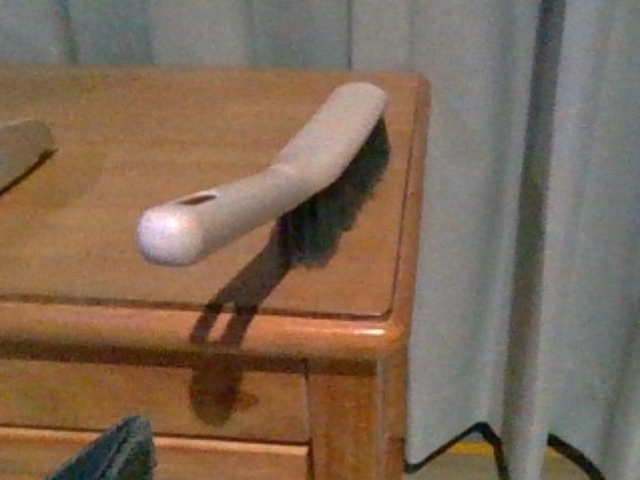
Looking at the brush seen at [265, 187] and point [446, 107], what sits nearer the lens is the brush seen at [265, 187].
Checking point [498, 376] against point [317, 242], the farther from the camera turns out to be point [498, 376].
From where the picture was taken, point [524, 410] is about 0.941 metres away.
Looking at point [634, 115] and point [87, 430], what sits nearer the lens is point [87, 430].
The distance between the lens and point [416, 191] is 0.558 metres.
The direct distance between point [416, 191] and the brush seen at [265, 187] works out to 0.208 metres.
